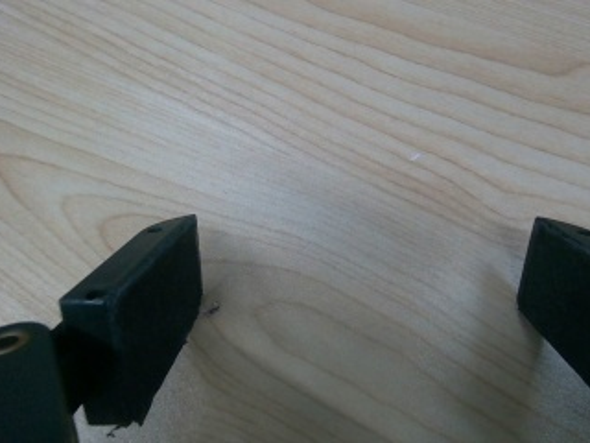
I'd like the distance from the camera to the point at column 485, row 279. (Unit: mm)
That's 101 millimeters.
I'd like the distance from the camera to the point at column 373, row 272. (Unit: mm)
That's 104 millimeters.
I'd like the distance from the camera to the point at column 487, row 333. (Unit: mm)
That's 95 millimeters.
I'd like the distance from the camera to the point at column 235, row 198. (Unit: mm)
That's 117 millimeters.
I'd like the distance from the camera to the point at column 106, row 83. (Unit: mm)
That's 142 millimeters.
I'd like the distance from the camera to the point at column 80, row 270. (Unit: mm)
That's 110 millimeters.
